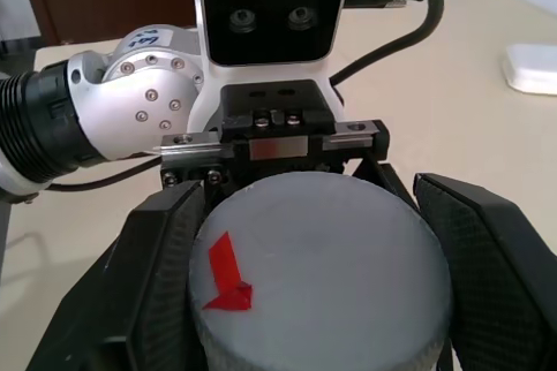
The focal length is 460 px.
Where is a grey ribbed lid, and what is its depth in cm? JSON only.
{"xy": [340, 334], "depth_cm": 6.9}
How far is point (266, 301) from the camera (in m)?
0.073
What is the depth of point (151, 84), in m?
0.207
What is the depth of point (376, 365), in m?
0.066
